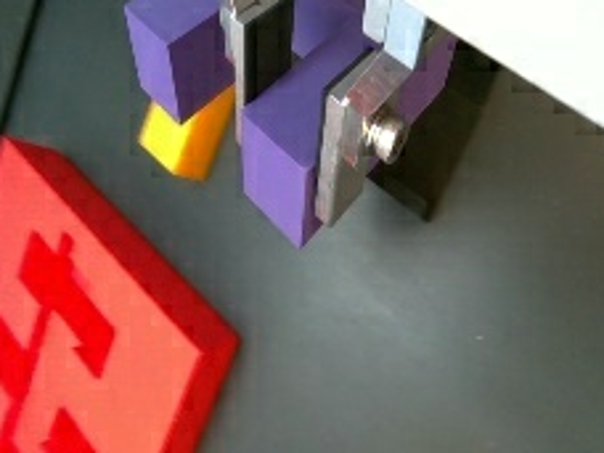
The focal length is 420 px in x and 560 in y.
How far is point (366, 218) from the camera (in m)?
0.268
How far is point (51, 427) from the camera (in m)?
0.327
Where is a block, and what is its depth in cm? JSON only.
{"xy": [186, 149], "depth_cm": 28.8}
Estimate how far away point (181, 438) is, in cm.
28.6
